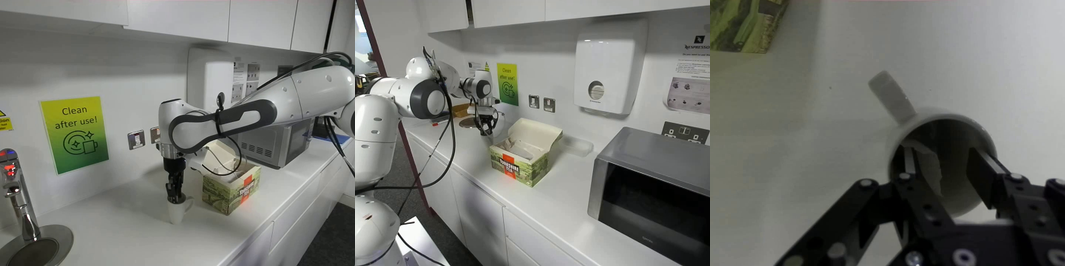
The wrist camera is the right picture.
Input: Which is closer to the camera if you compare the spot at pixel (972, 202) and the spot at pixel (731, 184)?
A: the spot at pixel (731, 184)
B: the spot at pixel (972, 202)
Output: B
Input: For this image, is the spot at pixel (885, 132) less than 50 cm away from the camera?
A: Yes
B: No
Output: A
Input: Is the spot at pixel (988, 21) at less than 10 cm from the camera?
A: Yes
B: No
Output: B
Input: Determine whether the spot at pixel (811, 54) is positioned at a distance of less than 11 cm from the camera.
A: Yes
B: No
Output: B
